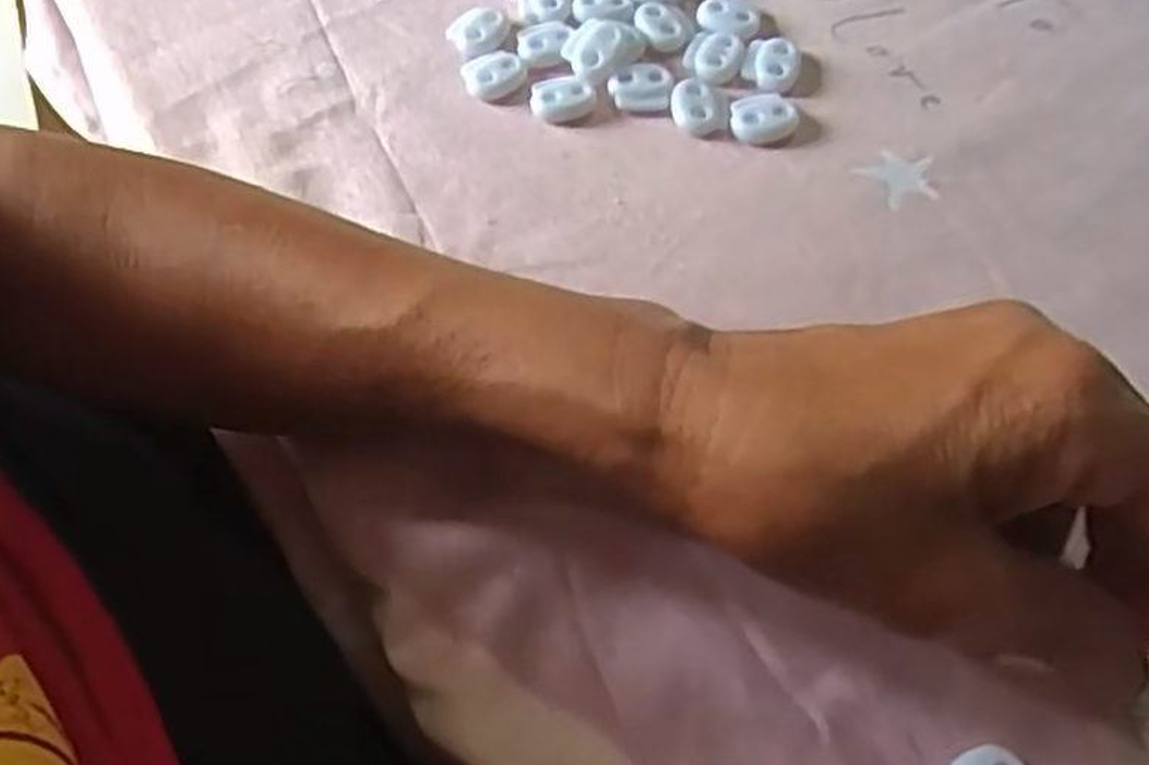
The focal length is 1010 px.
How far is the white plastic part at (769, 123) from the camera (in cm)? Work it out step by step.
Edge pixels: (729, 119), (800, 119)
Real span ~ 2.4 cm
Span in the image = 800 - 729 = 71 px
Distance from the camera = focal length * real span / span in the image = 1010 * 2.4 / 71 = 34.1 cm
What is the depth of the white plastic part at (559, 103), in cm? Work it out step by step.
Edge pixels: (529, 100), (597, 100)
Real span ~ 2.3 cm
Span in the image = 597 - 529 = 68 px
Distance from the camera = focal length * real span / span in the image = 1010 * 2.3 / 68 = 34.2 cm
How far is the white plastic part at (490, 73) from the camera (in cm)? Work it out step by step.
Edge pixels: (465, 87), (526, 65)
Real span ~ 2.3 cm
Span in the image = sqrt((526 - 465)**2 + (87 - 65)**2) = 65 px
Distance from the camera = focal length * real span / span in the image = 1010 * 2.3 / 65 = 35.7 cm
